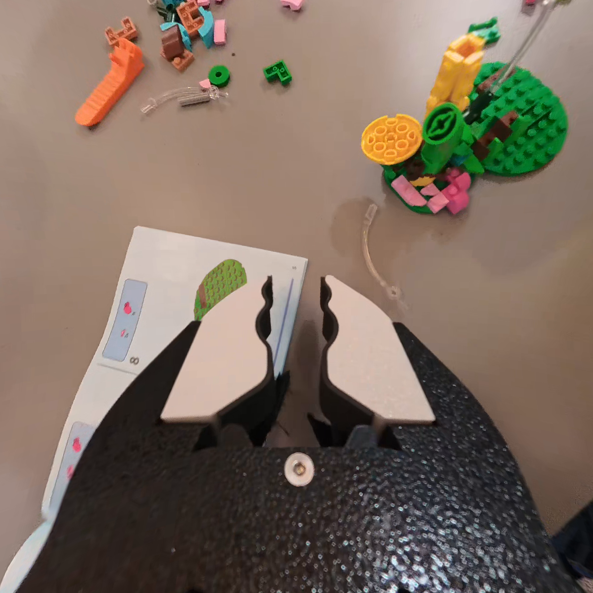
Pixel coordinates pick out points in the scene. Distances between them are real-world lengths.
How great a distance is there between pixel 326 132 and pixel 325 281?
12.0cm

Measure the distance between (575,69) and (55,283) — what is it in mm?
380

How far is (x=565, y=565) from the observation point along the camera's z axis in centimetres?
12.9

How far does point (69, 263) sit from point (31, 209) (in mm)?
58

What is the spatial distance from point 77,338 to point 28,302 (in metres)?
0.05

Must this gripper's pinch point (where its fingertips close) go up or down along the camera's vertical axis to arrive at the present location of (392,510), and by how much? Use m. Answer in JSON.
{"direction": "down", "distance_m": 0.048}

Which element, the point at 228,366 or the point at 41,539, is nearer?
the point at 228,366

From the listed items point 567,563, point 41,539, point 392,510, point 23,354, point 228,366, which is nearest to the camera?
point 392,510

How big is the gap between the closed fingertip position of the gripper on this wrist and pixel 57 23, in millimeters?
307

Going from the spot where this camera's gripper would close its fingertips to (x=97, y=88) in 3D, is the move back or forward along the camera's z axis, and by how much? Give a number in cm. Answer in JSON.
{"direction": "forward", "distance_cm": 4.8}

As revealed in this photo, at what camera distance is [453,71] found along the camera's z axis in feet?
0.35

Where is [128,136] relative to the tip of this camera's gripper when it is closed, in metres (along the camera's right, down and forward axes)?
(-0.129, -0.113, 0.046)

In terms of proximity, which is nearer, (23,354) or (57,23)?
(23,354)

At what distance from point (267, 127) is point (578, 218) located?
206mm

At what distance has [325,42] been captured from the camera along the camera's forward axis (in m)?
0.18

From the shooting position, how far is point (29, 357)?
0.577ft

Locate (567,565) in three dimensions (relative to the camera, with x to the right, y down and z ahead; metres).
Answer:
(0.142, 0.141, 0.130)

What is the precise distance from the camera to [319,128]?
6.86 inches

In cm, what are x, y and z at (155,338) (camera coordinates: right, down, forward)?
(-9.5, 2.8, 16.7)

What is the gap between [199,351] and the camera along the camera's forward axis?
0.265 ft

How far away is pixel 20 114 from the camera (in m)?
0.20

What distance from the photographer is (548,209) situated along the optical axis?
15.1 cm

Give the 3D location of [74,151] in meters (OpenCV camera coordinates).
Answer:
(-0.172, -0.113, 0.193)

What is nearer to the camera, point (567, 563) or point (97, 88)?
point (567, 563)

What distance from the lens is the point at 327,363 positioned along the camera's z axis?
7.7 cm

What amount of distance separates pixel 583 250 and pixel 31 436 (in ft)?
1.21

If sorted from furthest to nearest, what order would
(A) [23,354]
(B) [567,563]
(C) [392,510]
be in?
(A) [23,354] > (B) [567,563] > (C) [392,510]
